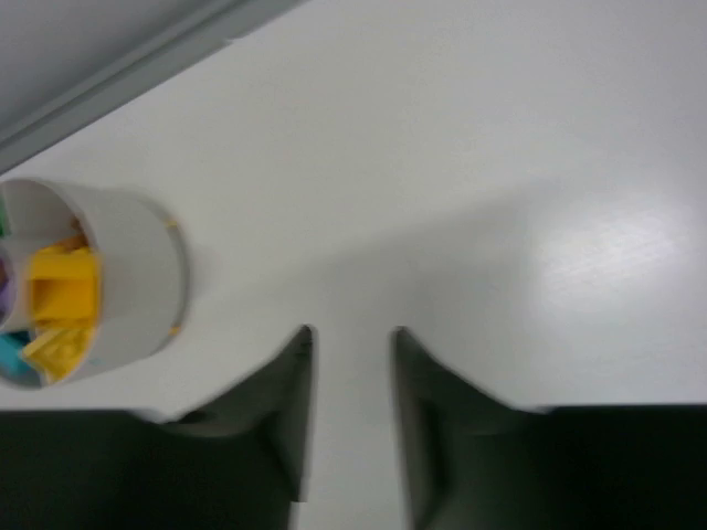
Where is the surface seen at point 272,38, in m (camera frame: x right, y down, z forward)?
(-0.066, -0.176, 0.330)

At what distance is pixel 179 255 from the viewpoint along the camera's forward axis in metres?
0.356

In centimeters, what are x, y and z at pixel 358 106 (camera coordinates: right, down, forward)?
(0.0, -11.6, 31.0)

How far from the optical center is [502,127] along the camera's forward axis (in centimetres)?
28.1

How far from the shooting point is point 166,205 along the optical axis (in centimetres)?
36.4

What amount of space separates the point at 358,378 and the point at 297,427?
230 millimetres

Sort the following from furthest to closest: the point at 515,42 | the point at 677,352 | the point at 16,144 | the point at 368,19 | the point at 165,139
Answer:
the point at 16,144, the point at 165,139, the point at 368,19, the point at 515,42, the point at 677,352

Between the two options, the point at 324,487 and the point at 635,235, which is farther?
the point at 324,487

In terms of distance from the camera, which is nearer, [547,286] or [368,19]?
[547,286]

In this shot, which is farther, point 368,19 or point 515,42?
point 368,19

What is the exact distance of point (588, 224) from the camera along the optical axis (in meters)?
0.267

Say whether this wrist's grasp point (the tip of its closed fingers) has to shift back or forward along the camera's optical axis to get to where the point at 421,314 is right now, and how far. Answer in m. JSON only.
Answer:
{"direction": "forward", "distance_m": 0.151}

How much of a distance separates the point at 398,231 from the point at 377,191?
3.2 cm

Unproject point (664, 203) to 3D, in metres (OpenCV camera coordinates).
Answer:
(0.180, -0.038, 0.254)

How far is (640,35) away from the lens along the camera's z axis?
0.841 ft

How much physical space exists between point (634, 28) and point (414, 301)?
0.214 m

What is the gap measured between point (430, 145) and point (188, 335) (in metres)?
0.245

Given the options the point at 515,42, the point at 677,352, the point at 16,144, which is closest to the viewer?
the point at 677,352

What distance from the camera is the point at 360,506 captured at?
0.317 m

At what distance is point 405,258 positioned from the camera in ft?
0.991

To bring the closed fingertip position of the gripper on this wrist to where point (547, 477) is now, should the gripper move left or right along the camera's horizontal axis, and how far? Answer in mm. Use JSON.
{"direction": "right", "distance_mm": 17}

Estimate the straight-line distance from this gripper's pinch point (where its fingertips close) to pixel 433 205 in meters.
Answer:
0.169

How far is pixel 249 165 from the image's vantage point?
0.339m

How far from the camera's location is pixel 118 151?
0.379 metres

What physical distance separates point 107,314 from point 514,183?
0.912ft

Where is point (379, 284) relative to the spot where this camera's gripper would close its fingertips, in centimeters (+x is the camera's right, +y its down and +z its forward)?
(1.6, -1.2, 16.0)

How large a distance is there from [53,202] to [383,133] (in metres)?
0.257
